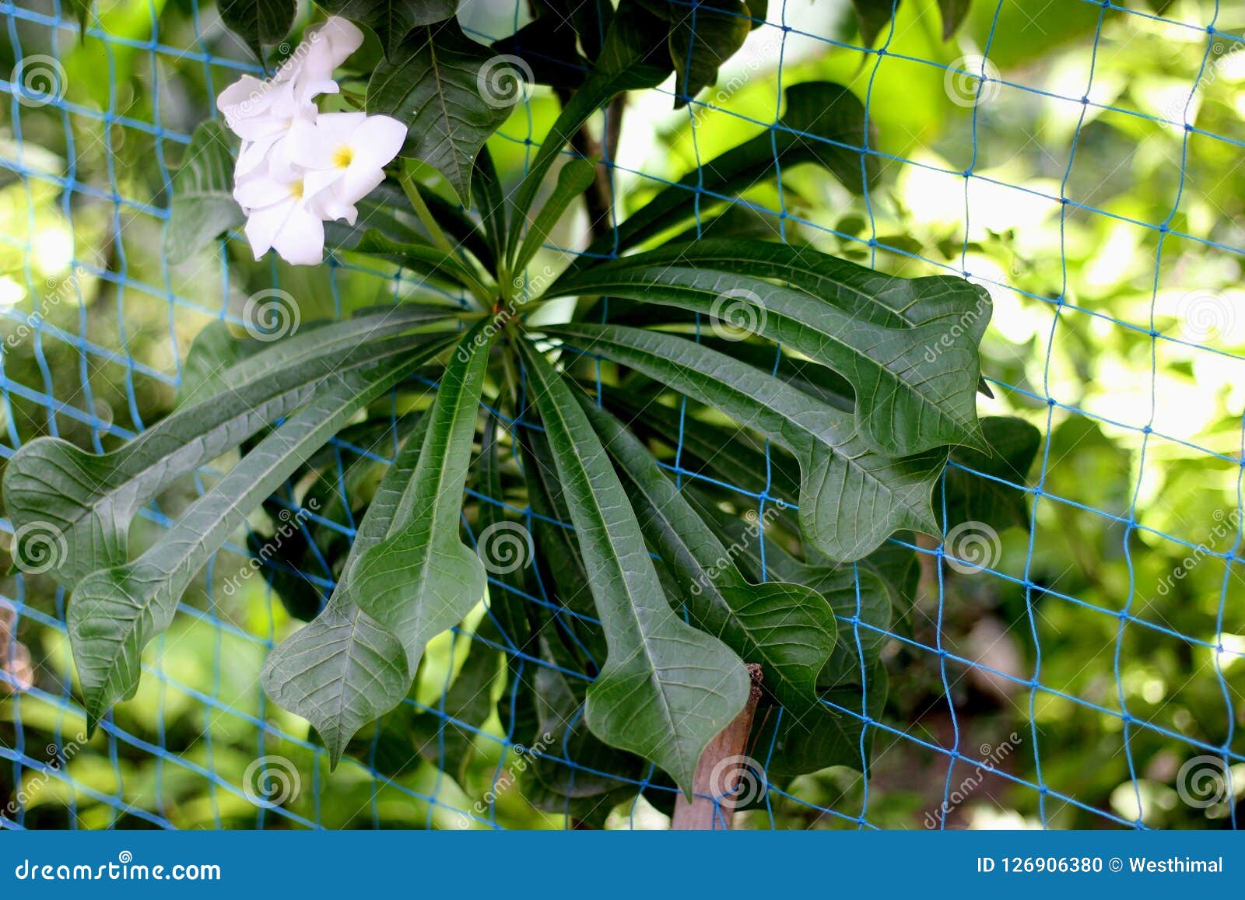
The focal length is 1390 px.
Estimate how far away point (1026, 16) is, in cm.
108.4
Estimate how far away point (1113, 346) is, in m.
1.247
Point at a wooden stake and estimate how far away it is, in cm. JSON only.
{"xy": [721, 772], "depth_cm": 84.3}
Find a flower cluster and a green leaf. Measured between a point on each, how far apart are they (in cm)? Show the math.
Flower cluster: pixel (304, 147), depth ~ 77.8 cm
Green leaf: pixel (632, 607), depth ~ 75.6 cm
Offset across the image ~ 31.4 cm
Depth offset = 77.8 - 75.6 = 2.2 cm
Distance = sqrt(offset across the image**2 + depth offset**2) = sqrt(31.4**2 + 2.2**2) = 31.5 cm
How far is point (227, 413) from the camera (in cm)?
86.7
